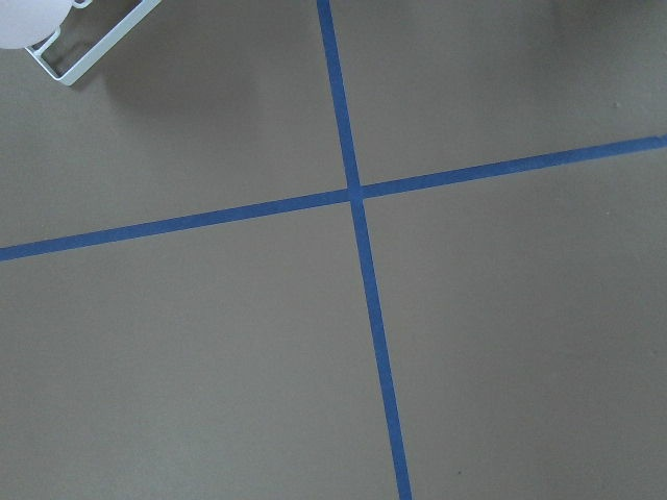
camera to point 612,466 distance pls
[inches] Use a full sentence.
Looking through the camera, point 612,466 is about 14.8 in away.
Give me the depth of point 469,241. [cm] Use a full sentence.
From the viewpoint of this photo, point 469,241 is 37.2 cm away.
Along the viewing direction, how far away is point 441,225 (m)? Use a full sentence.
The camera is separated from point 441,225 by 0.372 m.
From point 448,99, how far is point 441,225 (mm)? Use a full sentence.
A string stretched from point 448,99 to point 441,225 would measure 96 mm.
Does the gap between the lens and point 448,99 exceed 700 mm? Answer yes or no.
no
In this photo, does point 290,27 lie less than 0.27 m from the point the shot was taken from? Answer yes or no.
no
